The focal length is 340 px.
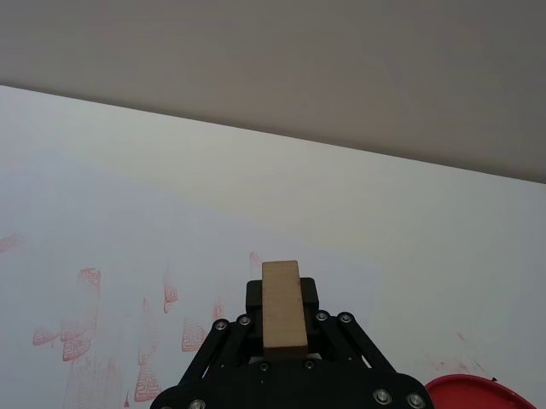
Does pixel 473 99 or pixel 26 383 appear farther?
pixel 473 99

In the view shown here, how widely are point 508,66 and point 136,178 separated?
0.293 meters

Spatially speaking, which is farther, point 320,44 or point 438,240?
point 320,44

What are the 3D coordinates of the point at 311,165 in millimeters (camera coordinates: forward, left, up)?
(269, -30, 31)

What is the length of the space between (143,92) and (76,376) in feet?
0.957

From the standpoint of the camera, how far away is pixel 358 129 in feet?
1.026

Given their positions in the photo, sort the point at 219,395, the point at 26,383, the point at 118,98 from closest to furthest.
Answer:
the point at 219,395
the point at 26,383
the point at 118,98

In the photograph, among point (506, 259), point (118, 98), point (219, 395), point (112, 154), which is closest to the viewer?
point (219, 395)

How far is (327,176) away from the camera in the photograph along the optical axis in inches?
10.26

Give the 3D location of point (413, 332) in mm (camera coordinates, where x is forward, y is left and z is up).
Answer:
(180, -75, -69)

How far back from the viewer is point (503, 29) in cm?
24.0

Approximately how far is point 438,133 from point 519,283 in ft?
0.470

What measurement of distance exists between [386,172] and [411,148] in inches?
2.44

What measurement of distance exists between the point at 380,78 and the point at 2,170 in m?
0.307

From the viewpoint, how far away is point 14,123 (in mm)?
294

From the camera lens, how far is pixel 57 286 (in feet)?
0.616

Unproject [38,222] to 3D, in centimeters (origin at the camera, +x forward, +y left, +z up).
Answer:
(21.7, 15.4, -1.2)

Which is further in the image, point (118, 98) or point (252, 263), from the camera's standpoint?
point (118, 98)

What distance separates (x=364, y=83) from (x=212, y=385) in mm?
265

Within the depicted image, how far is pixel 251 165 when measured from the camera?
264 millimetres

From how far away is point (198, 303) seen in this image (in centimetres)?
18.5

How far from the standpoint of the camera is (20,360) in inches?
6.36

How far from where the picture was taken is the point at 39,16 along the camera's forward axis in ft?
1.152
